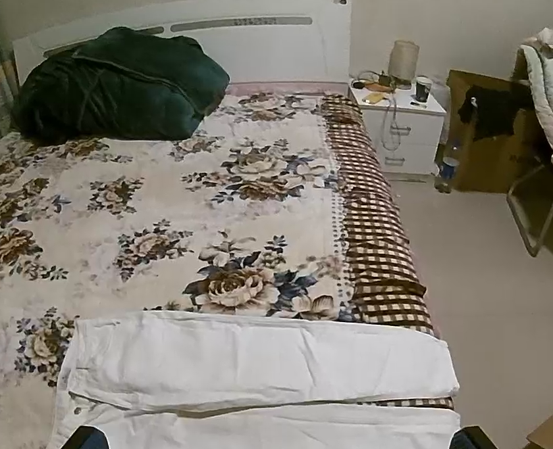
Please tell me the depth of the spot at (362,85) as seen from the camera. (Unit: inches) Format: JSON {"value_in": 79.9}
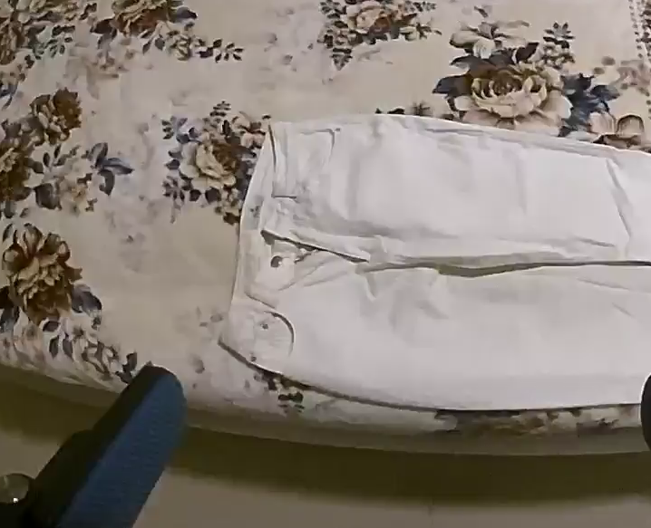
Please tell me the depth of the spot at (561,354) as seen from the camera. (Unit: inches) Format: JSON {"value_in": 26.3}
